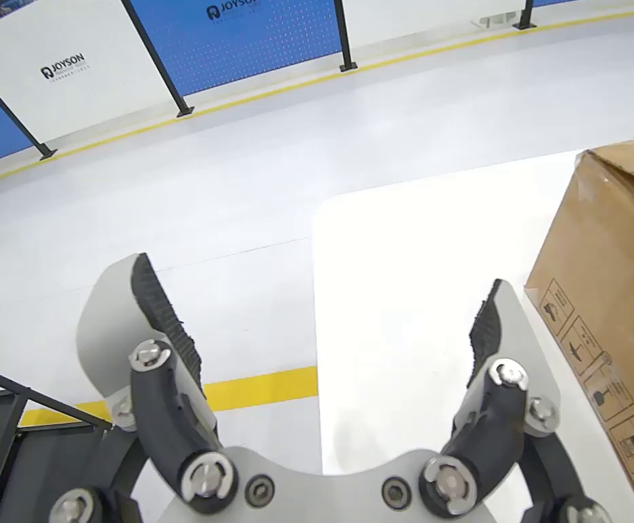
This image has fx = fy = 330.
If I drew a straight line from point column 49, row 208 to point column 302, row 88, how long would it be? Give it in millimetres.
Approximately 2009 mm.
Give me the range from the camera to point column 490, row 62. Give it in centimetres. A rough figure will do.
Depth: 218 cm.
